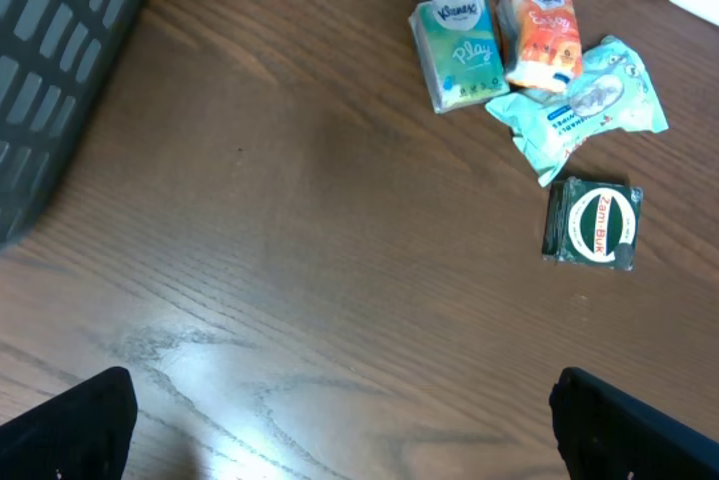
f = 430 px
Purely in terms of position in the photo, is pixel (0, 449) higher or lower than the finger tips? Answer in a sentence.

Pixel (0, 449) is lower in the photo.

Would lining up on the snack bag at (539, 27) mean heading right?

yes

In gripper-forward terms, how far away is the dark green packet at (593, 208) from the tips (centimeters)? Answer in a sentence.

Looking down the gripper's axis, the fingertips are behind the dark green packet at (593, 208) by 23.0 cm.

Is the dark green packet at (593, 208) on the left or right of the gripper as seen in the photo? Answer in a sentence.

In the photo, the dark green packet at (593, 208) is found to the right of the gripper.

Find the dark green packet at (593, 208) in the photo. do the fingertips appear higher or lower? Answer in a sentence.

In the photo, the fingertips appear lower than the dark green packet at (593, 208).

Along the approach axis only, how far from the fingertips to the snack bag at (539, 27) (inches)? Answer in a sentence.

Looking down the gripper's axis, the fingertips are behind the snack bag at (539, 27) by 10.1 in.

